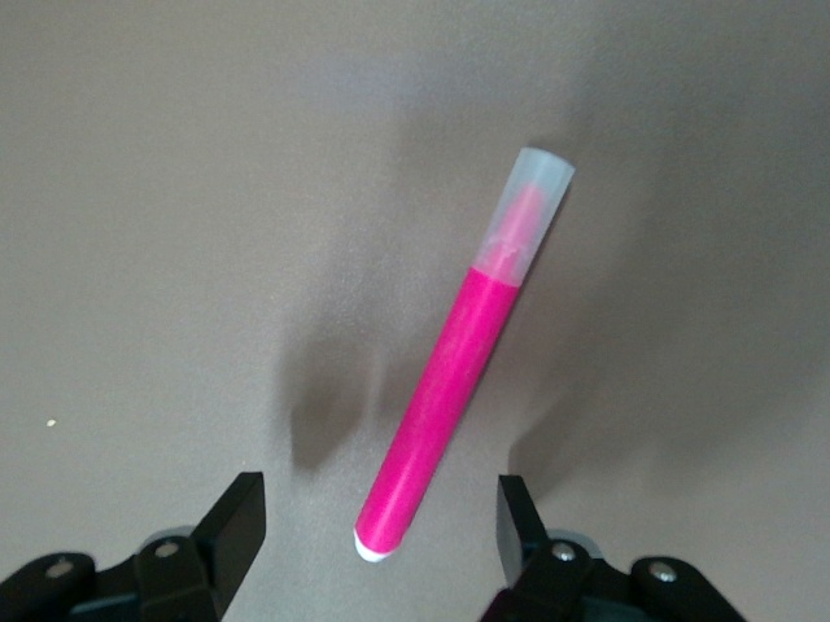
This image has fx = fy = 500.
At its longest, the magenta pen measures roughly 13.5 cm.
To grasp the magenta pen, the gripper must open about 1.6 cm.
